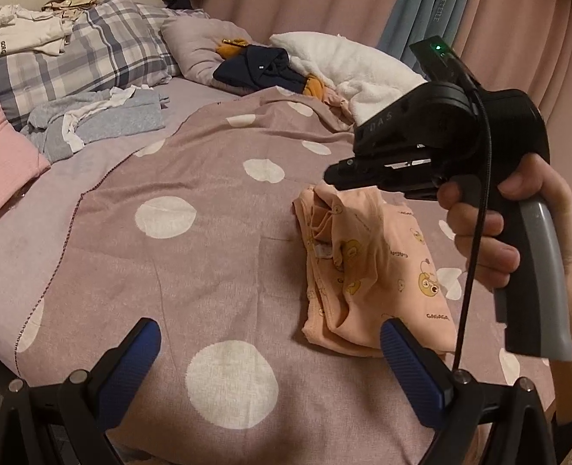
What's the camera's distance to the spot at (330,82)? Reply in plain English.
From where the picture was taken, the spot at (330,82) is about 25.3 inches away.

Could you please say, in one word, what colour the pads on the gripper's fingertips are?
Blue

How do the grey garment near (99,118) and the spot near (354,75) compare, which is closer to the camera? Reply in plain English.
Comparing the grey garment near (99,118) and the spot near (354,75), the smaller distance from the camera belongs to the grey garment.

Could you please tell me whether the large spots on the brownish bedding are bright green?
No, the large spots on the bedding are a pale cream colour.

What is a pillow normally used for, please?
Resting your head

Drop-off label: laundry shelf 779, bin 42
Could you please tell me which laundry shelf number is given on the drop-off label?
Shelf 779

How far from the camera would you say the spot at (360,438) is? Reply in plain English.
From the lens, the spot at (360,438) is about 6.0 inches away.

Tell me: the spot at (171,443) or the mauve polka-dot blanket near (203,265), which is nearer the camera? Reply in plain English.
Of the spot at (171,443) and the mauve polka-dot blanket near (203,265), nearest the camera position is the spot at (171,443).

